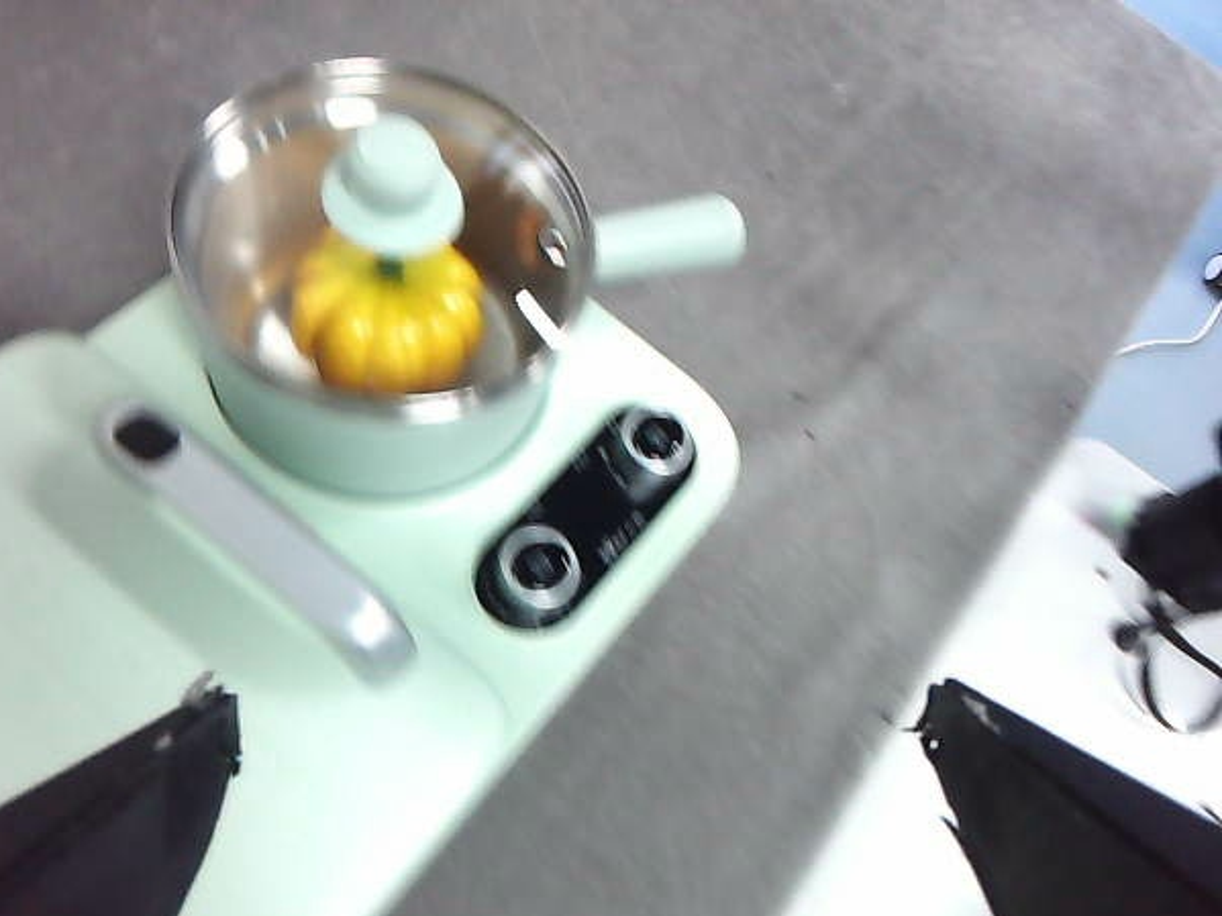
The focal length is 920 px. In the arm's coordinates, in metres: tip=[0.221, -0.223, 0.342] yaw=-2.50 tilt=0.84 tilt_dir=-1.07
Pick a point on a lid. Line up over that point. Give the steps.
Lid: at (266, 205)
Going straight down, the gripper lands at: (475, 890)
Gap right in the picture ≈ -0.101 m
Gap up in the picture ≈ 0.236 m
Picture right, in the arm's axes = (cos(yaw), sin(yaw)) = (cos(-2.50), sin(-2.50)) = (-0.801, -0.598)
Picture up, in the arm's axes = (-sin(yaw), cos(yaw)) = (0.598, -0.801)
Move = gap right × picture right + gap up × picture up = -0.101 × (-0.801, -0.598) + 0.236 × (0.598, -0.801) = (0.222, -0.129) m
Target = tip + move = (0.221, -0.223) + (0.222, -0.129) = (0.443, -0.352) m
Distance to move = √(0.222² + (-0.129)²) = 0.257 m
Lined up already (within 0.02 m)? 0.257 ≥ 0.02, so no
